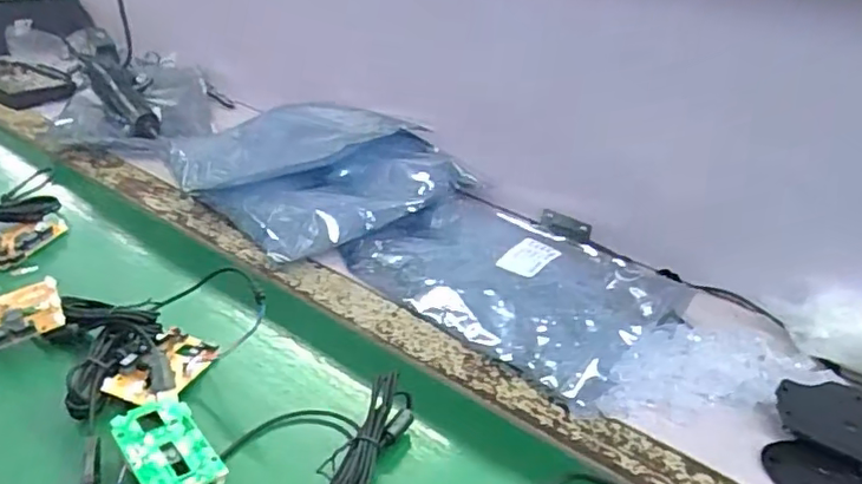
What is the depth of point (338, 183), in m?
0.696
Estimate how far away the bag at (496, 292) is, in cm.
60.3
